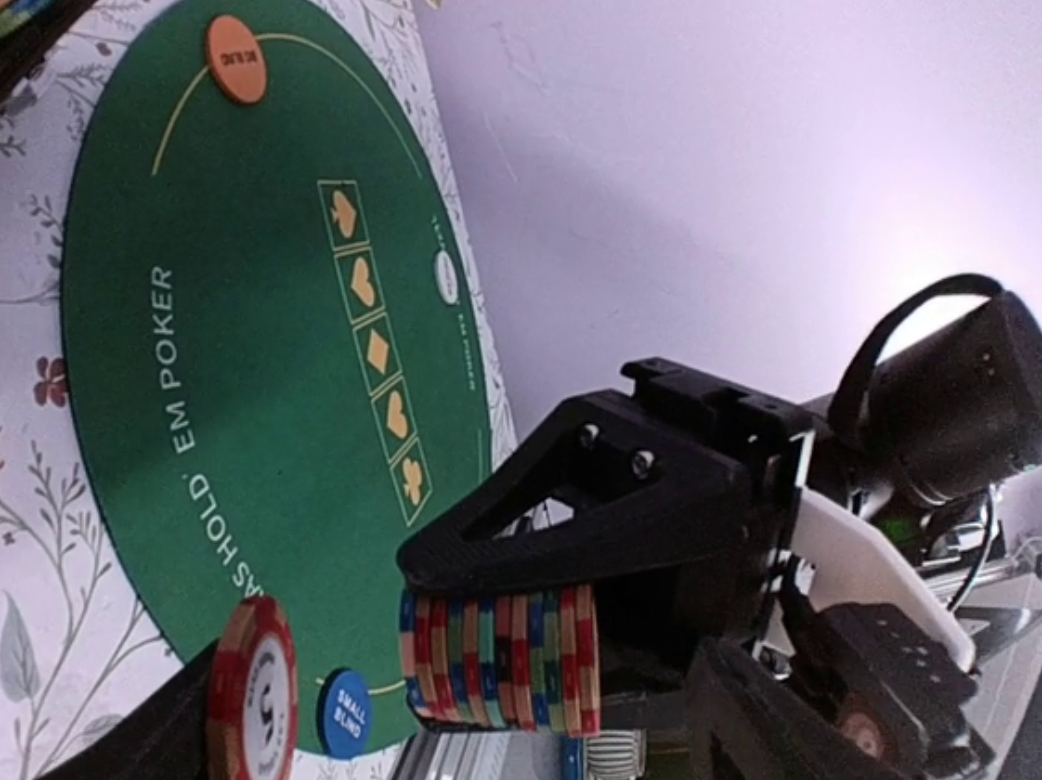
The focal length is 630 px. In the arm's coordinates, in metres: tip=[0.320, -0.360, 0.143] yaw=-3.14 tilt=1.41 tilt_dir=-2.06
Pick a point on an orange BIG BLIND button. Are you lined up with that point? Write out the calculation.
Orange BIG BLIND button: at (231, 45)
Going straight down, the gripper lands at: (1, 636)
Error right in the image ≈ -0.012 m (measured in the arm's xy plane; from this camera angle, the point appears right of the landing spot)
Error up in the image ≈ 0.275 m
Image right, in the arm's axes = (cos(yaw), sin(yaw)) = (cos(-3.14), sin(-3.14)) = (-1.000, -0.002)
Image up, in the arm's axes = (-sin(yaw), cos(yaw)) = (0.002, -1.000)
Move = error right * image right + error up * image up = -0.012 * (-1.000, -0.002) + 0.275 * (0.002, -1.000) = (0.013, -0.275) m
Goal = tip + move = (0.320, -0.360) + (0.013, -0.275) = (0.333, -0.635) m
Distance to move = sqrt(0.013^2 + (-0.275)^2) = 0.275 m
Lined up (within 0.02 m)? 0.275 >= 0.02, so no
